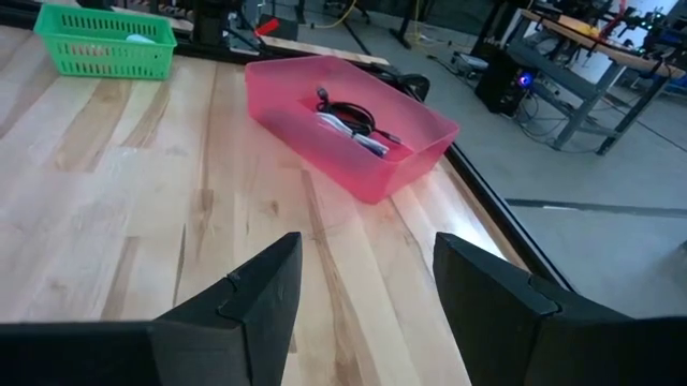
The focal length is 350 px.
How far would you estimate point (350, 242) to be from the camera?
0.350 meters

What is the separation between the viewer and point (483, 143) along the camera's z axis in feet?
8.883

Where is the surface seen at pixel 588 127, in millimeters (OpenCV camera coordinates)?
(2125, -536, 2974)

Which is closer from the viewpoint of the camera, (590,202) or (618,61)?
(590,202)

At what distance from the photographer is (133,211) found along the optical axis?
12.20 inches

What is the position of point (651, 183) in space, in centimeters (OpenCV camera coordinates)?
(260.4, -4.4, 290.5)

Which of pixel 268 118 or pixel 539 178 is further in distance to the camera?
pixel 539 178

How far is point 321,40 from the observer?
11.182ft

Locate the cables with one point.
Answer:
(349, 119)

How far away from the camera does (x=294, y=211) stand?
0.364m

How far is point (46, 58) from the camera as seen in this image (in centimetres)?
46.9

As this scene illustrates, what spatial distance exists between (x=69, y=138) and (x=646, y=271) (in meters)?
2.588

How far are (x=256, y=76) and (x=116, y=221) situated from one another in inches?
9.17

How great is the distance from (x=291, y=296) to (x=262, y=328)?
23 mm

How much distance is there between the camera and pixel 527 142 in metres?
2.950

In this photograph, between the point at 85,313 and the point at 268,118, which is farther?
the point at 268,118

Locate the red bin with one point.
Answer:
(354, 140)

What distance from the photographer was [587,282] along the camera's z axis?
173.6 centimetres

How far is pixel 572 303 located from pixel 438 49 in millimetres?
4759
